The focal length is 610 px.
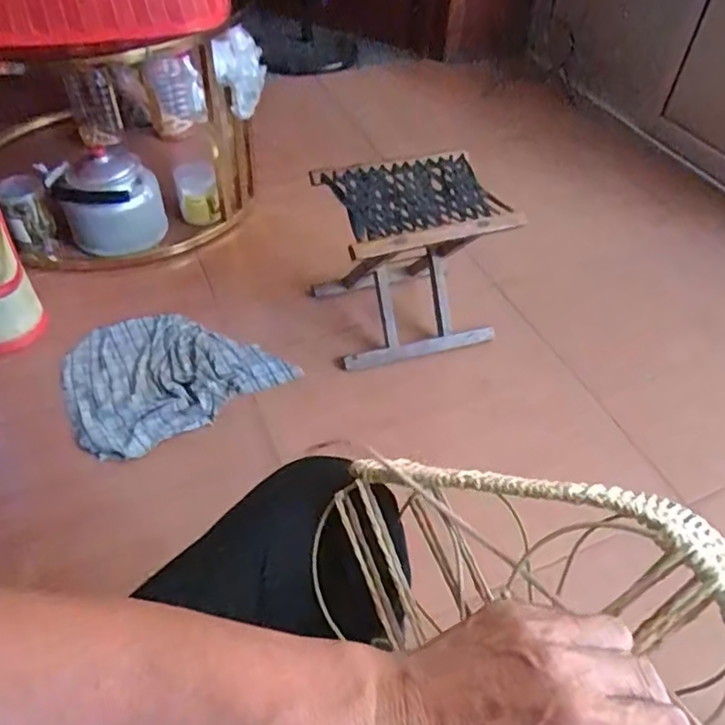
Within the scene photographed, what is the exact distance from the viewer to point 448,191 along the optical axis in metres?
1.118

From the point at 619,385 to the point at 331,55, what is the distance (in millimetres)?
1622

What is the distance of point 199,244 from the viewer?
141.5cm

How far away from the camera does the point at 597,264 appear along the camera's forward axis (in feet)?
5.367

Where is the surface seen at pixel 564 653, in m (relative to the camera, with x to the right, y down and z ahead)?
(0.091, 0.130, 0.275)

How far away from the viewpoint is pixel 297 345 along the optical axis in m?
1.316

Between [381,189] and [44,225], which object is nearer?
[381,189]

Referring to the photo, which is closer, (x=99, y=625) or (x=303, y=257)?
(x=99, y=625)

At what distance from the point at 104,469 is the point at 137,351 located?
229 mm

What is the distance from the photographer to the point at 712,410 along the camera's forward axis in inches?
47.83

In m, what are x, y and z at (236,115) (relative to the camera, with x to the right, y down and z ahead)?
(-0.275, -0.542, 1.343)

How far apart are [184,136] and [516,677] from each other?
5.506 ft

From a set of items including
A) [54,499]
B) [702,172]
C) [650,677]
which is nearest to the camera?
[650,677]

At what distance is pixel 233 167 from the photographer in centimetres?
149.4

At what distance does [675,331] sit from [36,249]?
1.444 metres

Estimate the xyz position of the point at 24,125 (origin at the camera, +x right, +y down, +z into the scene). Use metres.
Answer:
(-0.898, -0.629, 1.625)

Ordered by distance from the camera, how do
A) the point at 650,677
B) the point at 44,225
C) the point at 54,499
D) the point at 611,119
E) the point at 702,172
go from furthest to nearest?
1. the point at 611,119
2. the point at 702,172
3. the point at 44,225
4. the point at 54,499
5. the point at 650,677

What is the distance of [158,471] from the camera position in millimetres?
1104

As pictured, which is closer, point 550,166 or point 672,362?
point 672,362

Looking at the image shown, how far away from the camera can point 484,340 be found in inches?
48.95

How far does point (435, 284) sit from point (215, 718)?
1068 mm

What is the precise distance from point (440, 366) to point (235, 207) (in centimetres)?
67.8

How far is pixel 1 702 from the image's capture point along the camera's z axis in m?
0.272
